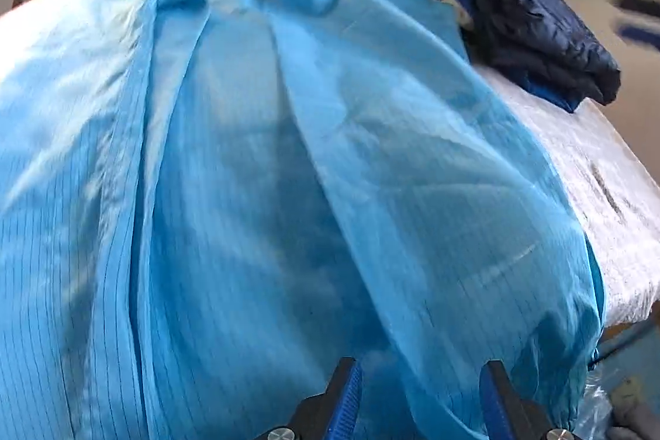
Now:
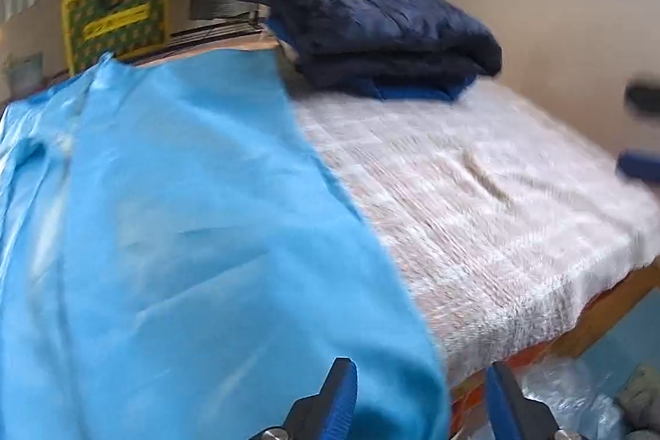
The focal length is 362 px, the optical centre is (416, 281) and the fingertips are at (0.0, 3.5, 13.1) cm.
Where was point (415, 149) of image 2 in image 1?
[563, 149]
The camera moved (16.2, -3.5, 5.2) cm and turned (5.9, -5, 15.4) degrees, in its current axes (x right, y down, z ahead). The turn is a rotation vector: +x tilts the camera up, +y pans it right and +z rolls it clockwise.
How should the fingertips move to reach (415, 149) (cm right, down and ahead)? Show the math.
Match in image 1: (563, 149)
Lens distortion: too large to triangulate
Estimated depth ≈ 32.3 cm
Right of the camera ≈ -0.1 cm
Down from the camera ≈ -12.3 cm
From the fingertips = (right, down, depth) - fingertips = (-0.1, -12.3, 32.3) - (0.0, 3.5, 13.1) = (-0.1, -15.8, 19.2) cm
Between the fingers? no
